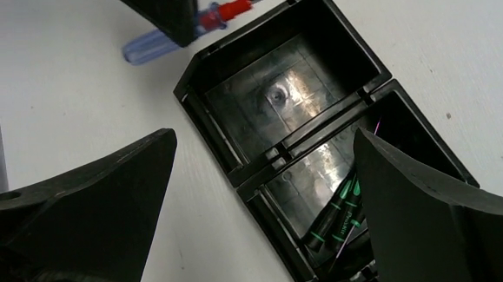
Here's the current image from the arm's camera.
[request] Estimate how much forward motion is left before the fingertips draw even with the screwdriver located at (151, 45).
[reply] About 10.8 cm
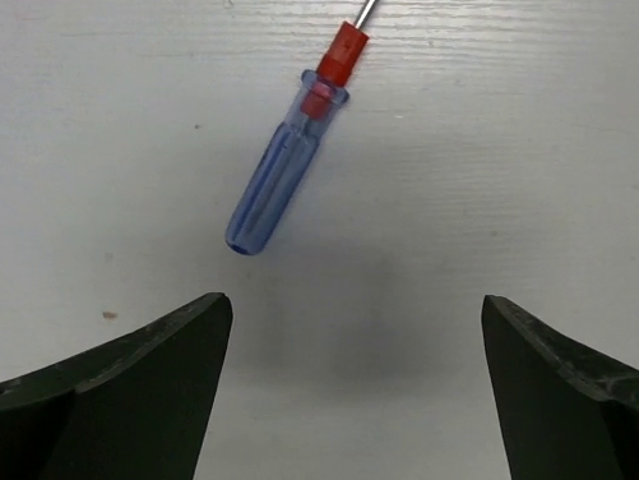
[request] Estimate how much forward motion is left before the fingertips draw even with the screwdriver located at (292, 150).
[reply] About 7.7 cm
